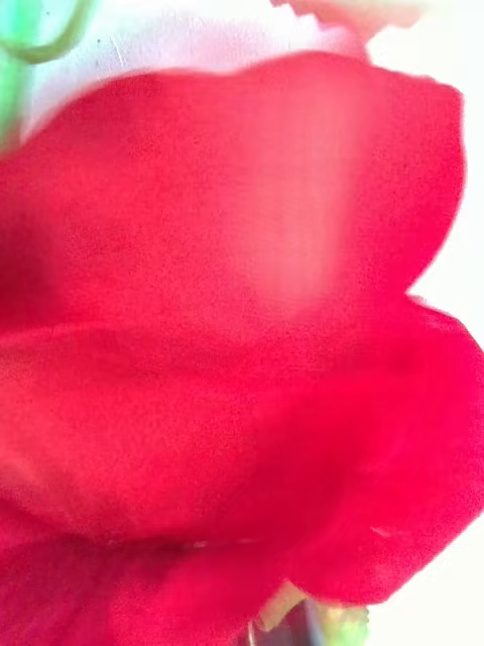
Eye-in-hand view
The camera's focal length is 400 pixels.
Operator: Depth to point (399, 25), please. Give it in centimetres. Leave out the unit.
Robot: 7.4
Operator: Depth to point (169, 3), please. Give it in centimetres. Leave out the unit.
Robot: 8.0
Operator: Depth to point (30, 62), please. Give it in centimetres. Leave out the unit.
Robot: 8.4
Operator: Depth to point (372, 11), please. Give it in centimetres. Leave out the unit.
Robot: 7.5
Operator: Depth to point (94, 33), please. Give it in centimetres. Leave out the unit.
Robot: 8.3
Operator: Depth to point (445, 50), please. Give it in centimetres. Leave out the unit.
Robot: 7.4
